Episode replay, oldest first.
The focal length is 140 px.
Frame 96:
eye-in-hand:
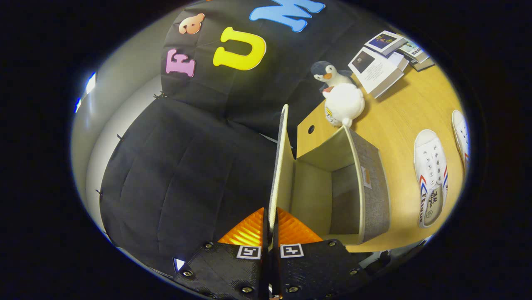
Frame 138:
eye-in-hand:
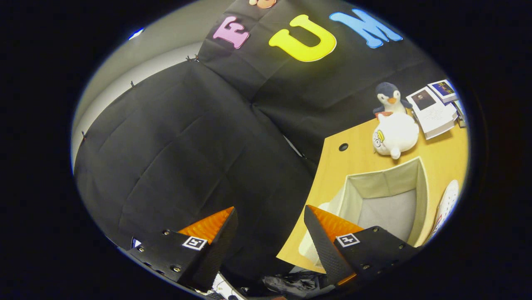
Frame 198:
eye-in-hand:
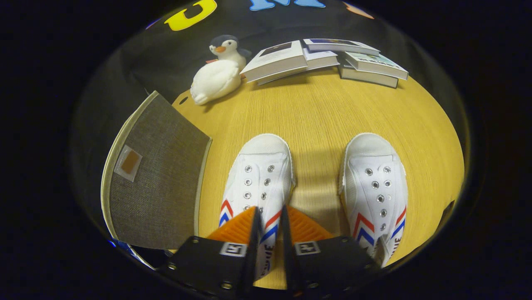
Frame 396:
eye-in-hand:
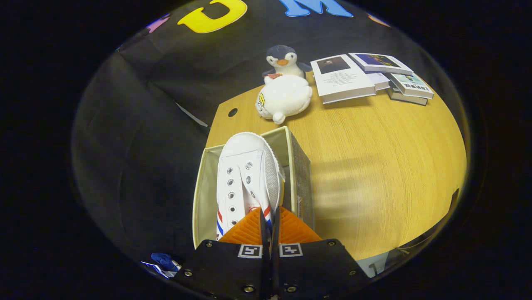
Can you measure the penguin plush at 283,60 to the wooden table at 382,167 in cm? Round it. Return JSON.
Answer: {"answer_cm": 45}
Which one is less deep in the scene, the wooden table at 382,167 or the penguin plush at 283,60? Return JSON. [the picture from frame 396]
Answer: {"answer": "wooden table"}
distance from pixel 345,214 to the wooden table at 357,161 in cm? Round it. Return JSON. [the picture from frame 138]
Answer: {"answer_cm": 35}
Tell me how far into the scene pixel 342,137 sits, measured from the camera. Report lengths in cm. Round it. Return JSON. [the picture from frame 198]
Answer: {"answer_cm": 20}
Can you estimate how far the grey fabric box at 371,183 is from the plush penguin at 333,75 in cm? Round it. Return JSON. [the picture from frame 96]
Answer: {"answer_cm": 47}
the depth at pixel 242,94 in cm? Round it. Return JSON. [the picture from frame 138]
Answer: {"answer_cm": 89}
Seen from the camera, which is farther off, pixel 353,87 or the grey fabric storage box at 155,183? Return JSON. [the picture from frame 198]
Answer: {"answer": "pixel 353,87"}
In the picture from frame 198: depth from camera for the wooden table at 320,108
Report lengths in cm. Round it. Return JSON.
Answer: {"answer_cm": 24}
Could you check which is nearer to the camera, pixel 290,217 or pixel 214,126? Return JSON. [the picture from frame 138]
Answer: {"answer": "pixel 214,126"}
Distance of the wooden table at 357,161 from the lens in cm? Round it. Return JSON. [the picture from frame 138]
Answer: {"answer_cm": 51}
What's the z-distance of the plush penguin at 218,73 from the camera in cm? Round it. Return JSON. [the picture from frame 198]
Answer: {"answer_cm": 30}
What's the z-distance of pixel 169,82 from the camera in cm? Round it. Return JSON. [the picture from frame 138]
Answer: {"answer_cm": 60}
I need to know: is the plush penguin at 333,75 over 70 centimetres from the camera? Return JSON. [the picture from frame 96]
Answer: {"answer": false}
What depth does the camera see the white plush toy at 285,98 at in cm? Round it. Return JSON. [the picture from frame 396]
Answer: {"answer_cm": 36}
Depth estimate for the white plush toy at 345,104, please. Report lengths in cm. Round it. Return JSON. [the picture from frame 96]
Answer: {"answer_cm": 39}
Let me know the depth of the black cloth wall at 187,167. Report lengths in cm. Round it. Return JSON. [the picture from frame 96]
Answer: {"answer_cm": 79}
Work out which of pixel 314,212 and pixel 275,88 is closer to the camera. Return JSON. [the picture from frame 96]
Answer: {"answer": "pixel 314,212"}
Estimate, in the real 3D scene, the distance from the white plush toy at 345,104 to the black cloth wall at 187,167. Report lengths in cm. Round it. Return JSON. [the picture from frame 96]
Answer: {"answer_cm": 95}
